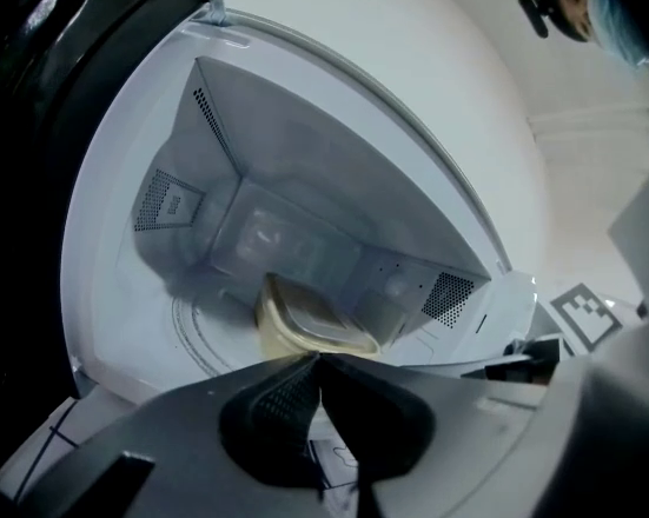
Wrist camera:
**Question:** Compute the depth of the spot at pixel (157, 313) in camera coordinates. I need it in centimetres.
**Answer:** 11.5 cm.

**Question:** In this image, is the spot at pixel (237, 139) over 6 cm away from the camera?
**Answer:** Yes.

**Question:** Is the spot at pixel (277, 119) farther from the camera than the spot at pixel (260, 247), or is it the other way around?
**Answer:** The spot at pixel (260, 247).

**Question:** Work out whether the spot at pixel (245, 134) or the spot at pixel (376, 126) is the more distant one.
**Answer:** The spot at pixel (245, 134).

**Question:** Please report the distance between the lens and the spot at pixel (298, 347). I need it in centimetres.
**Answer:** 12.9 cm.

